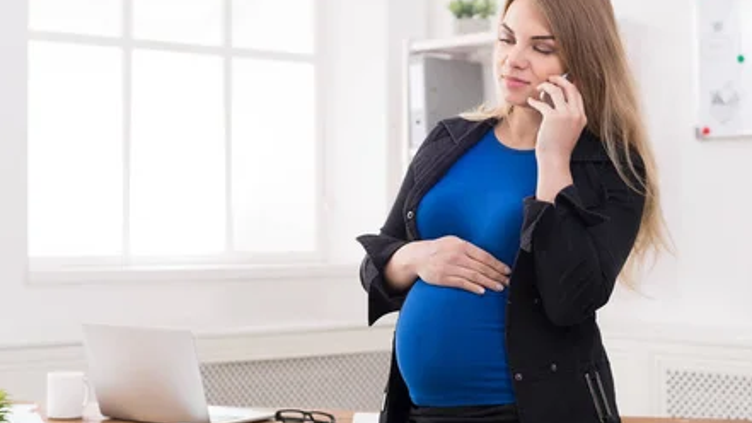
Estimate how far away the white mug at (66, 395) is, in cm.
275.8
